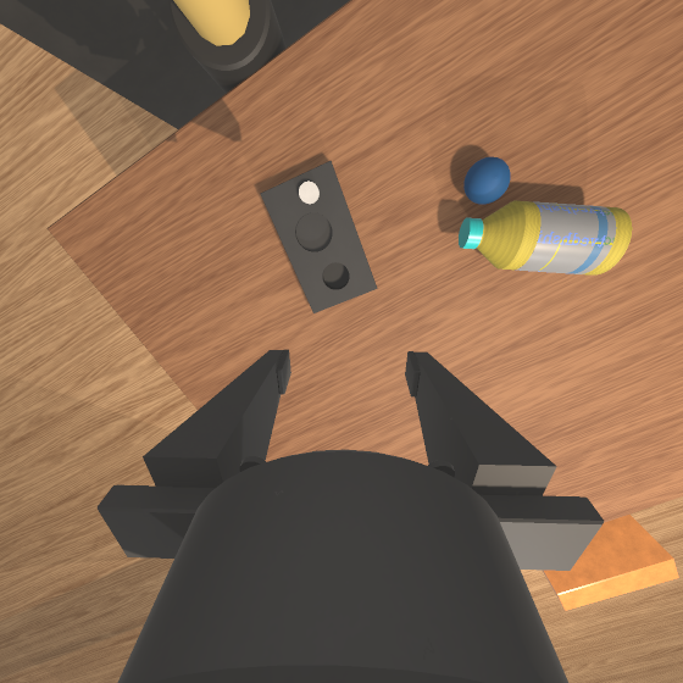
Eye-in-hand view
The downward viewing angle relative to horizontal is 70 deg.
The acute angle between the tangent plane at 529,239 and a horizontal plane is 4 deg.
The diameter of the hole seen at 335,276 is 31 millimetres.
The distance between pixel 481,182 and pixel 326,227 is 160 millimetres.
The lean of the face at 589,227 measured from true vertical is 69 deg.
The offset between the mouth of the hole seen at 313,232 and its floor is 6 millimetres.
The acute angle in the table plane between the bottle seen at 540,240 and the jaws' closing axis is 3 deg.
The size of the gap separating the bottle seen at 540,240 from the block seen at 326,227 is 96 millimetres.
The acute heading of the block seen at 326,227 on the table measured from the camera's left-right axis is 68 deg.
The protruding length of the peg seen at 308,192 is 6 millimetres.
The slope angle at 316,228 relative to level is 0 deg.
